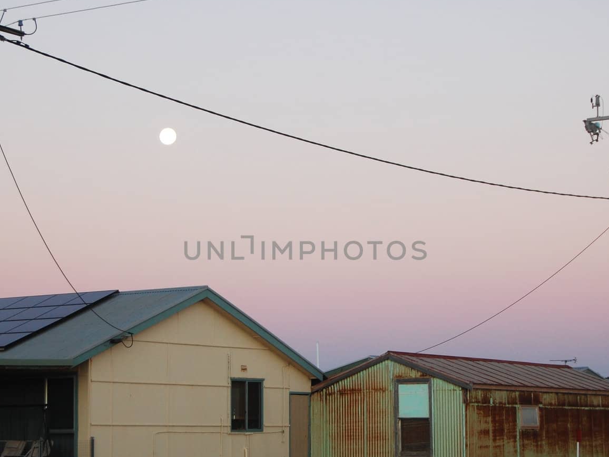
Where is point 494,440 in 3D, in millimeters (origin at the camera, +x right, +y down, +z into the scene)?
(4976, 5563, 25337)

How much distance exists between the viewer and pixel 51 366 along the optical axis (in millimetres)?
20518

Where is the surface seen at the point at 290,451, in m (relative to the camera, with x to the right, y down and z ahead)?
(-0.38, 6.14, 26.59)

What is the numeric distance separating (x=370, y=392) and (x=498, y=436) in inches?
140

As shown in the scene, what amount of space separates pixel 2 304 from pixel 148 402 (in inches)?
269

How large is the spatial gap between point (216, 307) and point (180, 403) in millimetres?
2704

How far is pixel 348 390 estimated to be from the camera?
26.9 meters

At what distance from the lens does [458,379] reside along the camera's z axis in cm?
2465

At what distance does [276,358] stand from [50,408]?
6.83 metres

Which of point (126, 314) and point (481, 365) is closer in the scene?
point (126, 314)

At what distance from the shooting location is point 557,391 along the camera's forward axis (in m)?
27.9

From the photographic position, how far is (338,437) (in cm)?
2703

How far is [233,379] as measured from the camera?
2519cm

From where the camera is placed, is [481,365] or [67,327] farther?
[481,365]

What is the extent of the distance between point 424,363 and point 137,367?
789 centimetres

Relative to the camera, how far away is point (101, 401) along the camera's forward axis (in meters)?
21.7

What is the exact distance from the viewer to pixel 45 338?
22868mm

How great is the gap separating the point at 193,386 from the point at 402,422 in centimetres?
575

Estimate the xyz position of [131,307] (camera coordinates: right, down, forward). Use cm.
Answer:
(-439, 201, 2465)

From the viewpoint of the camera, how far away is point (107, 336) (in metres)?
21.8
